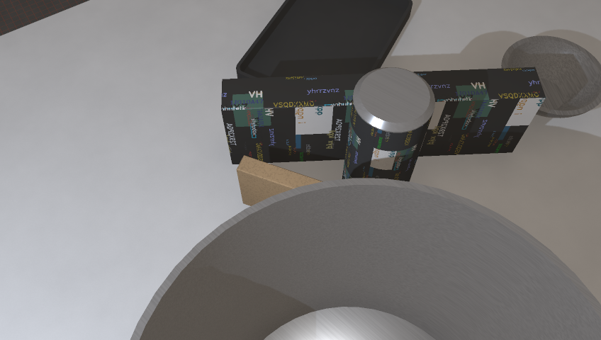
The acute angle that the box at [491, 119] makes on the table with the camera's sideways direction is 3 deg.
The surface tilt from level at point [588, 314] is 84 deg.
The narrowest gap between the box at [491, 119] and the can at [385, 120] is 8 mm.
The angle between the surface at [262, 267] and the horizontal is 81 deg.
